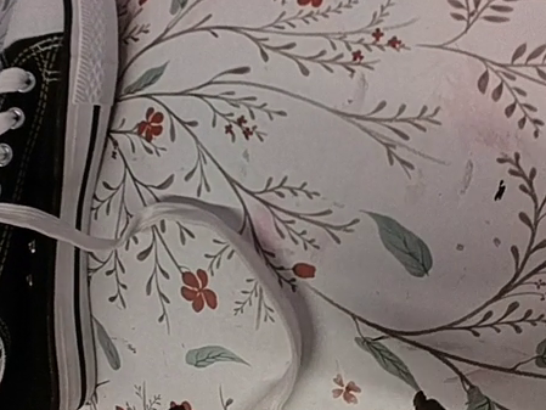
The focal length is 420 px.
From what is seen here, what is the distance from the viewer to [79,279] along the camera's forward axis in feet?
0.625

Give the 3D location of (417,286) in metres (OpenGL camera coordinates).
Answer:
(0.045, -0.025, -0.121)

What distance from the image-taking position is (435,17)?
116 mm

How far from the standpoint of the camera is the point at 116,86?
18.6cm

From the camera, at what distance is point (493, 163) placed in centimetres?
11.0

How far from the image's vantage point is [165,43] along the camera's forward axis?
17.0 centimetres

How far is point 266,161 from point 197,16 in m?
0.073

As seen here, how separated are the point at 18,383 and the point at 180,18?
0.618 feet

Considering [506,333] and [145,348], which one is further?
[145,348]

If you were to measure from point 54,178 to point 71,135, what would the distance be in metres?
0.020

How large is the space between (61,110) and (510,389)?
0.200 meters

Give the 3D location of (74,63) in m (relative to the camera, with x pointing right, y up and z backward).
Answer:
(-0.086, 0.060, -0.158)

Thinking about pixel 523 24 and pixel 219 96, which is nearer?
pixel 523 24

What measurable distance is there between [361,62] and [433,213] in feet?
0.178

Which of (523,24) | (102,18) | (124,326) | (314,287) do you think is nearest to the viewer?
(523,24)

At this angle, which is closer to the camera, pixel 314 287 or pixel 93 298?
pixel 314 287

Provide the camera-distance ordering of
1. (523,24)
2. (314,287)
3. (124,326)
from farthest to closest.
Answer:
(124,326)
(314,287)
(523,24)

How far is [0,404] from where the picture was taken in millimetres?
159

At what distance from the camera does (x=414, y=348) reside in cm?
12.1

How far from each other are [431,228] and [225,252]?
76mm

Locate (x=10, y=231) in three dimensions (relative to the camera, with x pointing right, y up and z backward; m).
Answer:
(-0.115, -0.011, -0.157)

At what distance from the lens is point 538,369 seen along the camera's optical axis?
102 mm

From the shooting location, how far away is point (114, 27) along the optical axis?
172 millimetres
